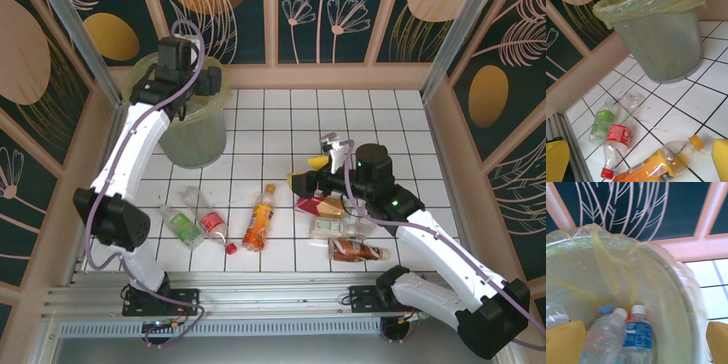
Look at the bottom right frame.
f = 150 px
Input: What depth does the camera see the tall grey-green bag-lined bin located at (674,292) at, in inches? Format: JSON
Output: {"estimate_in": 6.7}
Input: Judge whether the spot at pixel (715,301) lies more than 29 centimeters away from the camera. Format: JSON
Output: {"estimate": true}
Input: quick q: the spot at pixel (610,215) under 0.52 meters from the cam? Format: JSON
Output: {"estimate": true}
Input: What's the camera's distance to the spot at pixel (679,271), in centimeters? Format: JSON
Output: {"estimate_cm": 17.4}
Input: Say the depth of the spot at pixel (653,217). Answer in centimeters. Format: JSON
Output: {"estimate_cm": 36.1}
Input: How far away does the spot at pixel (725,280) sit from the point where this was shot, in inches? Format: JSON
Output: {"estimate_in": 18.4}
